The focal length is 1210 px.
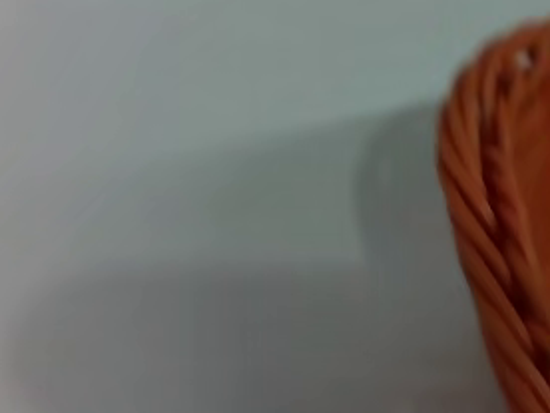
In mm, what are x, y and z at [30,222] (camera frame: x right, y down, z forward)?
(-75, 5, 392)

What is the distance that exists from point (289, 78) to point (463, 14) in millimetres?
69

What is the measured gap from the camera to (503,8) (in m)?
0.43

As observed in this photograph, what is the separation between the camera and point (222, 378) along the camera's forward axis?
1.215 feet

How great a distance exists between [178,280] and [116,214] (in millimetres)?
30

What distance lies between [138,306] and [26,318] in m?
0.03

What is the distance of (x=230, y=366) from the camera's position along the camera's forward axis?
372 millimetres

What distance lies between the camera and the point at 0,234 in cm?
39.0

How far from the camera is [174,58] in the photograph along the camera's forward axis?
42.1 cm

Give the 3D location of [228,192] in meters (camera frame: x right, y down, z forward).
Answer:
(-0.015, -0.005, 0.398)

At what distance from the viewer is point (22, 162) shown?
0.40 meters

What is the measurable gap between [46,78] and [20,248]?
0.06 m

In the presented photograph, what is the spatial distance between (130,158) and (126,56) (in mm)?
40

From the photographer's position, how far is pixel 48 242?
1.277 feet

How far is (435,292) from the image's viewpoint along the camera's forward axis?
0.38 metres

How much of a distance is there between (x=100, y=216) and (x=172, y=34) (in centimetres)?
7.3

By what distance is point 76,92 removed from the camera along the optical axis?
16.31 inches

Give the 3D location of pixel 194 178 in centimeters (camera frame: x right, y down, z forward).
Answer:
(-2.6, -0.9, 40.0)
